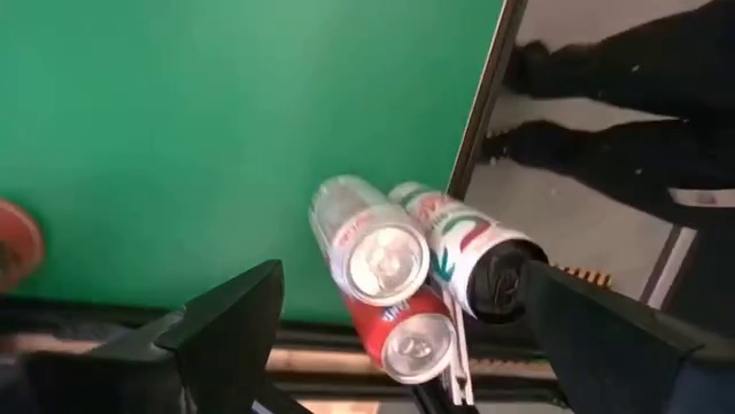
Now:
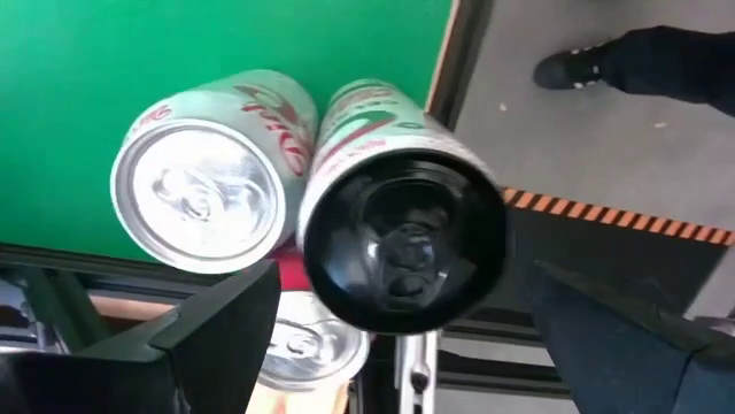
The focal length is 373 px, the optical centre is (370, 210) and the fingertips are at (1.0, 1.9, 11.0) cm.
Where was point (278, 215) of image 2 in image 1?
[422, 269]
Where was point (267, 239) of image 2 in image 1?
[415, 281]
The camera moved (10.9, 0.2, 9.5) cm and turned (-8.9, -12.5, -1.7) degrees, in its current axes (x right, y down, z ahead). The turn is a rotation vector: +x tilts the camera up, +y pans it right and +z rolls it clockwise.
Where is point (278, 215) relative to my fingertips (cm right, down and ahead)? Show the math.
Match in image 1: (422, 269)
Lens distortion: small
With the camera's turn undone = (422, 269) rotated by (8.9, 12.5, 1.7) degrees = (507, 215)
Parallax in x = 507 - 278 = 229 px
Pixels from centre = 507 - 370 = 137 px
Depth = (focal length * move right - pixels from centre * move ahead) / parallax = (373 * 10.9 - 137 * 9.5) / 229 = (4065.7 - 1301.5) / 229 = 2764.2 / 229 = 12.1 cm
Right of the camera = (x - centre x) * depth / focal length = (278 - 370) * 12.1 / 373 = -3.0 cm
Down from the camera = (y - centre y) * depth / focal length = (215 - 210) * 12.1 / 373 = 0.2 cm
Offset = (right, down, depth) - fingertips = (-3.0, 0.2, 12.1) - (1.0, 1.9, 11.0) = (-4.0, -1.7, 1.1) cm
Between the fingers? no
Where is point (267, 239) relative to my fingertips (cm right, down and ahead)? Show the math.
Match in image 1: (415, 281)
Lens distortion: small
With the camera's turn undone = (415, 281) rotated by (8.9, 12.5, 1.7) degrees = (498, 227)
Parallax in x = 498 - 267 = 231 px
Pixels from centre = 498 - 370 = 128 px
Depth = (focal length * move right - pixels from centre * move ahead) / parallax = (373 * 10.9 - 128 * 9.5) / 231 = (4065.7 - 1216) / 231 = 2849.7 / 231 = 12.3 cm
Right of the camera = (x - centre x) * depth / focal length = (267 - 370) * 12.3 / 373 = -3.4 cm
Down from the camera = (y - centre y) * depth / focal length = (239 - 210) * 12.3 / 373 = 1.0 cm
Offset = (right, down, depth) - fingertips = (-3.4, 1.0, 12.3) - (1.0, 1.9, 11.0) = (-4.4, -0.9, 1.3) cm
Between the fingers? no
